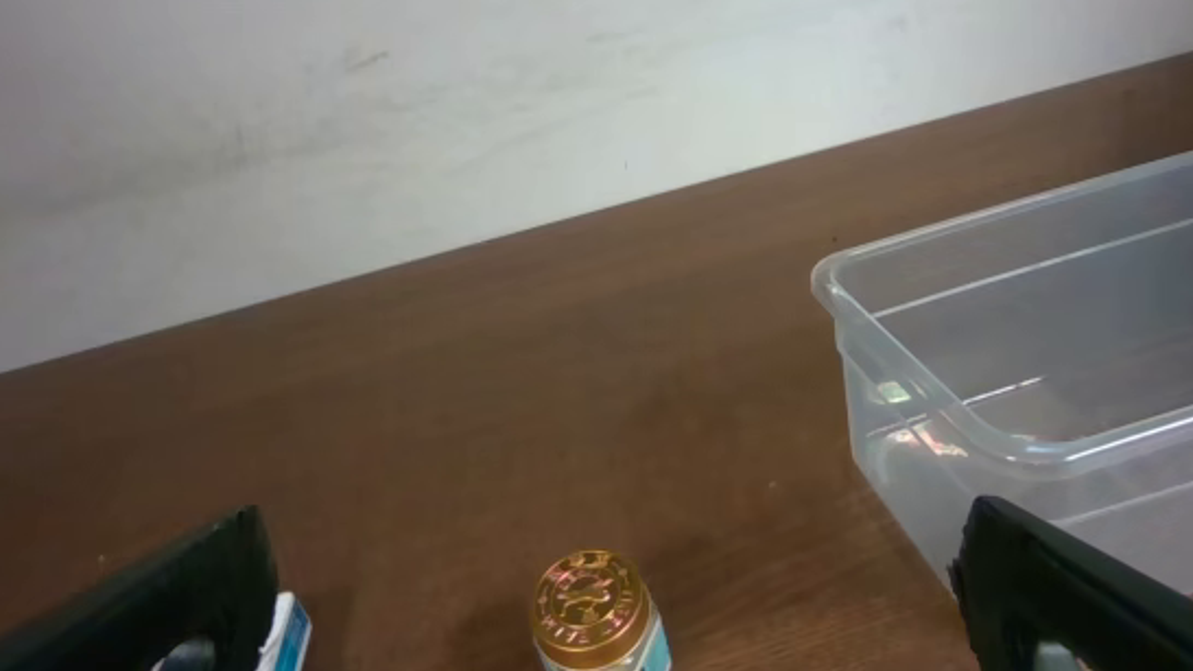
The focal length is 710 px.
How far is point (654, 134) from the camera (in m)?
0.615
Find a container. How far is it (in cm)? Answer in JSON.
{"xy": [1080, 328], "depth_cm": 33.8}
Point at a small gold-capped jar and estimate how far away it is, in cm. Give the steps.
Location: (599, 632)
Edges: (532, 615), (658, 615)
Span in the image = 658 - 532 = 126 px
True span ≈ 4.1 cm
Depth = focal length × true span / span in the image = 710 × 4.1 / 126 = 23.1 cm
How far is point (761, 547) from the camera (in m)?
0.296
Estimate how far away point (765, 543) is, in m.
0.297
